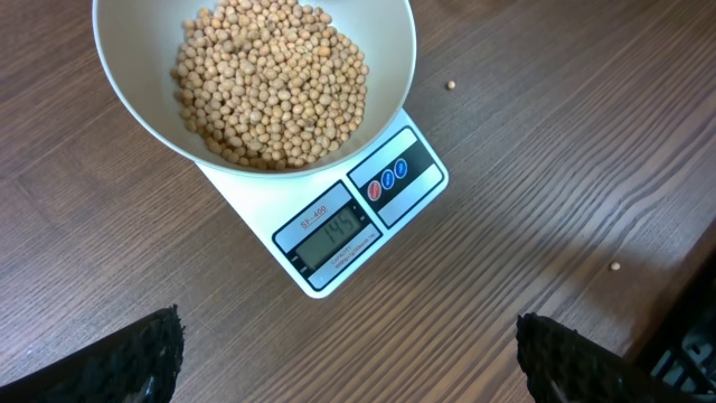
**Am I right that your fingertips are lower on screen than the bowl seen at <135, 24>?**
yes

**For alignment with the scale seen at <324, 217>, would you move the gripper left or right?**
left

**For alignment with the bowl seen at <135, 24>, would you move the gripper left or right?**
left

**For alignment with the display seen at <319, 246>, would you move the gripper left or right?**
left

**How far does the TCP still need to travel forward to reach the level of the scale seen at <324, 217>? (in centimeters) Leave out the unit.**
16.8

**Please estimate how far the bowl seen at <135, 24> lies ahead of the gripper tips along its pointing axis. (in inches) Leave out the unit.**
6.0

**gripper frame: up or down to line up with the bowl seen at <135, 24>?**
up

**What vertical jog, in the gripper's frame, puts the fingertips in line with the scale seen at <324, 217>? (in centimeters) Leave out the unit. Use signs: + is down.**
5.8

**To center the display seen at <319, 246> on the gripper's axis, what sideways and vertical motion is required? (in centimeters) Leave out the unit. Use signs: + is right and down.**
-2.9, 7.6

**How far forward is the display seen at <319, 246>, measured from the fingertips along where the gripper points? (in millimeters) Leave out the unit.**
158

